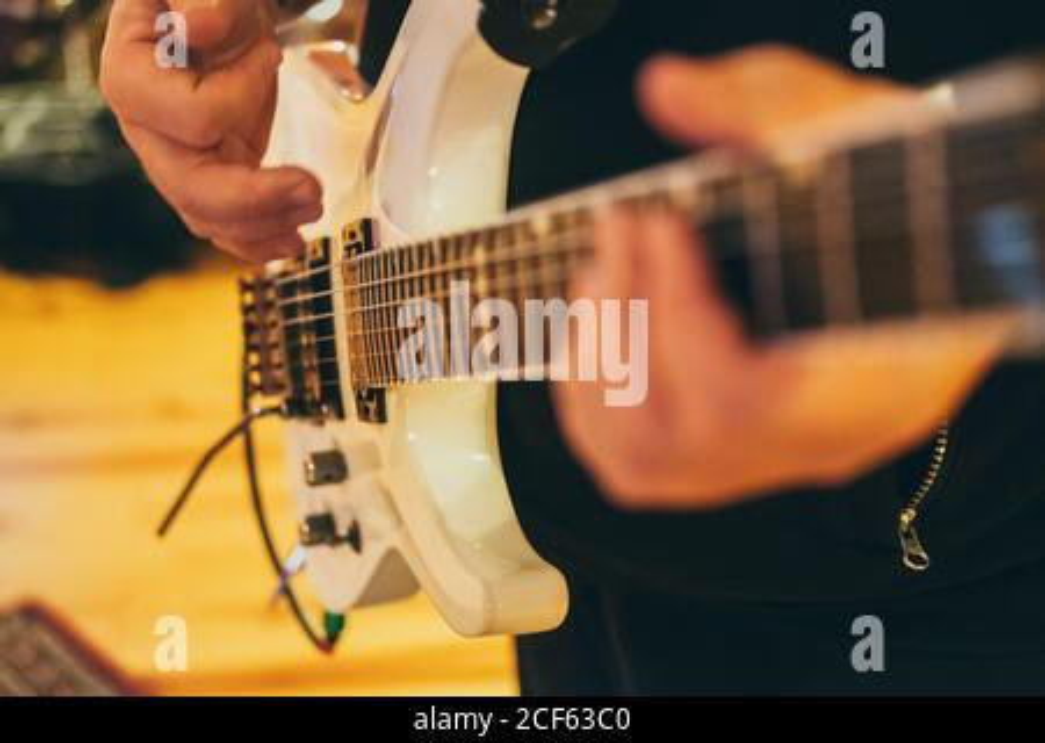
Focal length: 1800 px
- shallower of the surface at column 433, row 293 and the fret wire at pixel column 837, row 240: The fret wire at pixel column 837, row 240.
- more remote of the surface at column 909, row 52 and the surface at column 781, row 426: The surface at column 909, row 52.
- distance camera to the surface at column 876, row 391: 543 millimeters.
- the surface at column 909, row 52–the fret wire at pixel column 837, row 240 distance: 142 millimeters.
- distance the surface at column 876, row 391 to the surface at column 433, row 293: 267 millimeters.
